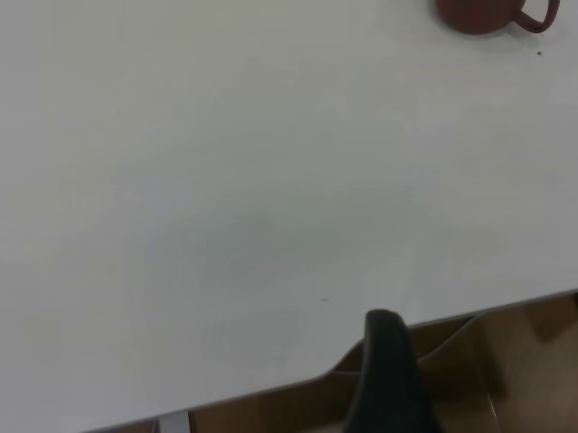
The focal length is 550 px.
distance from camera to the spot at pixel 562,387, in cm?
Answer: The depth is 138.0 cm.
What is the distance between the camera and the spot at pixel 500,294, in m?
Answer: It's about 0.470 m away.
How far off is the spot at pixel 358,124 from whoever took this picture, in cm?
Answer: Depth: 54.4 cm.
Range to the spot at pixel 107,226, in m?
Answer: 0.507 m.
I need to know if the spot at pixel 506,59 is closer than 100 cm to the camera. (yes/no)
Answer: yes
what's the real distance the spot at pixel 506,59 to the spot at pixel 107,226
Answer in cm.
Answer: The distance is about 42.8 cm.
